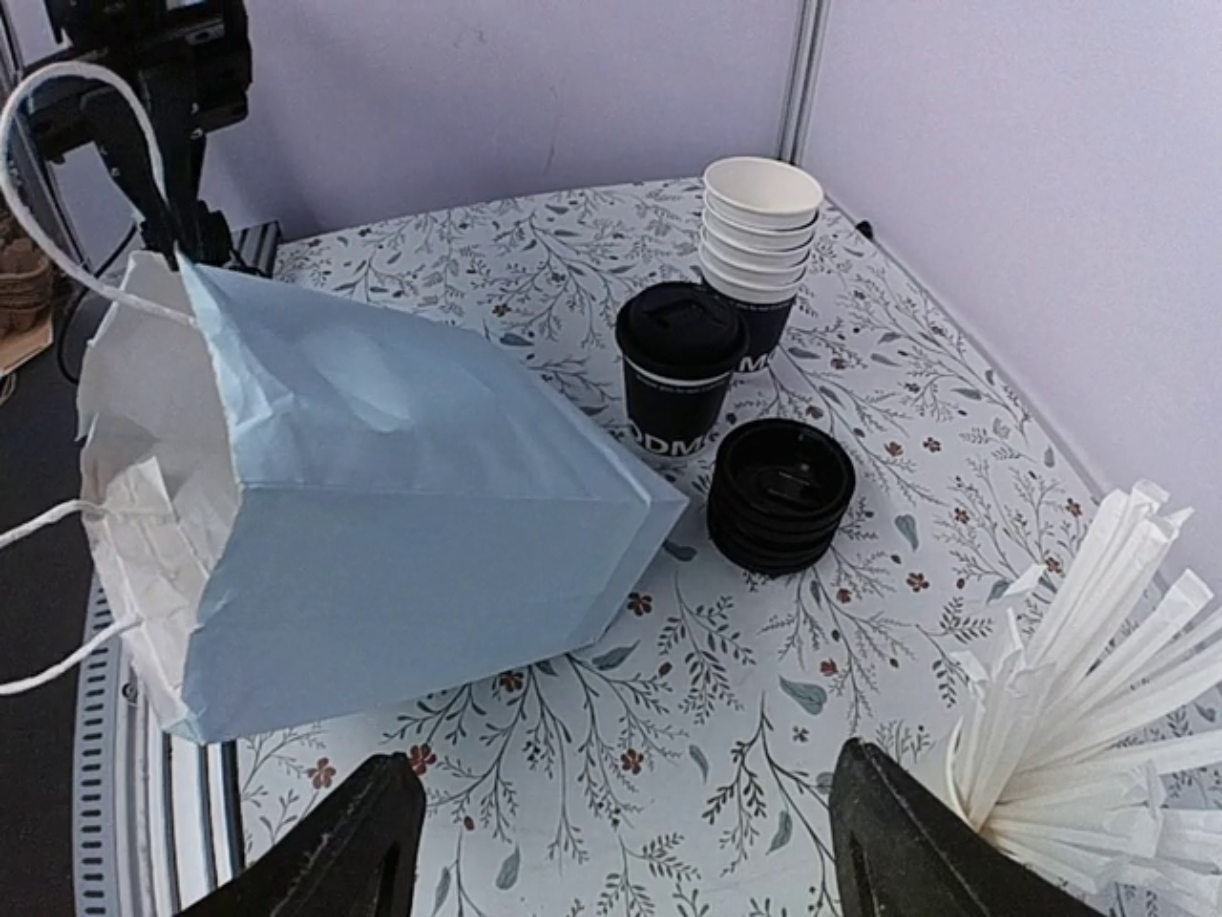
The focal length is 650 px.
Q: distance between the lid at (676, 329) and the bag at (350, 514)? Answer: 27.6 cm.
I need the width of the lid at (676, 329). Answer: 8.3 cm.
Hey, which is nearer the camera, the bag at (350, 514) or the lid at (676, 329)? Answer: The bag.
